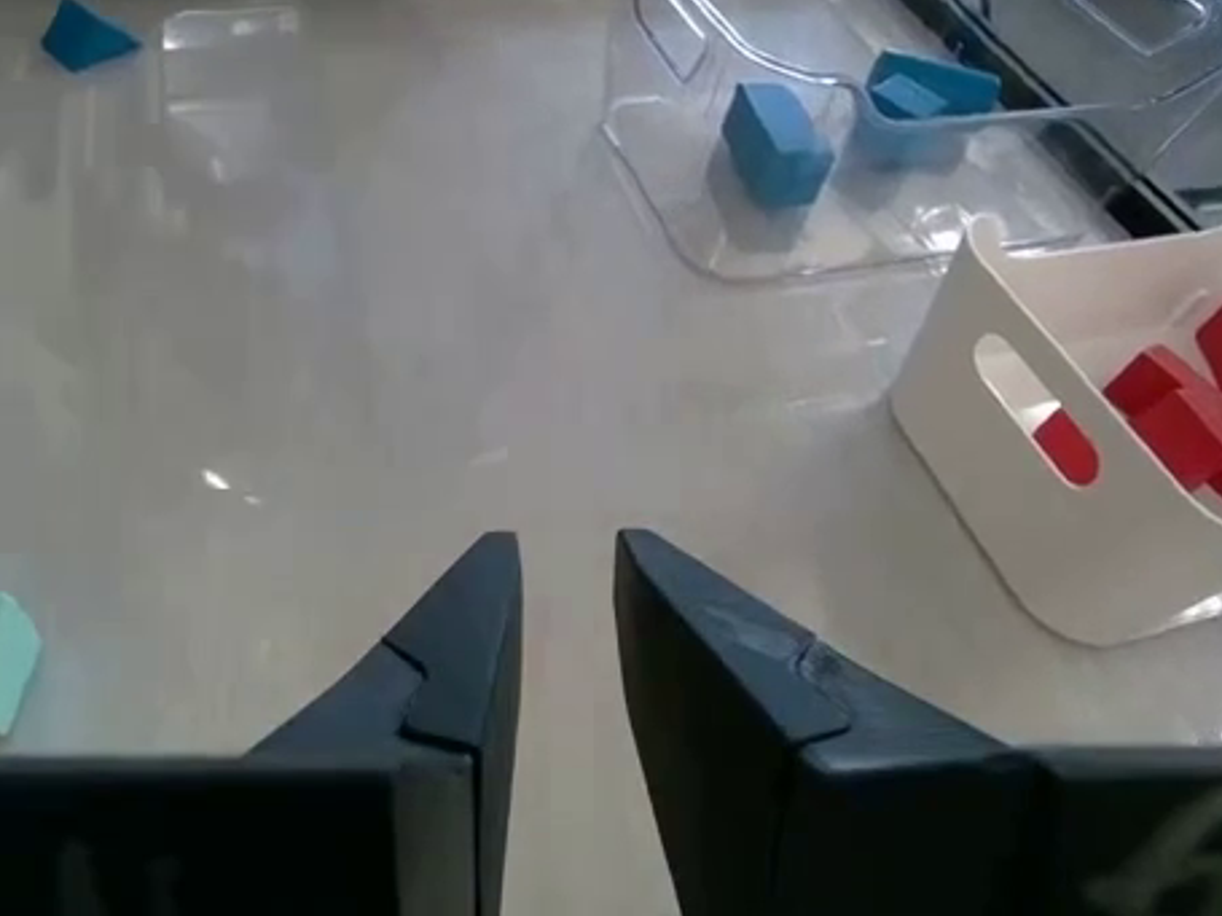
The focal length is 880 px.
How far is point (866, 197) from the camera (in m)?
0.43
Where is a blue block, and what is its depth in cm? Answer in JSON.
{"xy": [84, 33], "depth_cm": 43.4}
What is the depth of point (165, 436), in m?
0.30
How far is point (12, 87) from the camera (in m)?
0.42
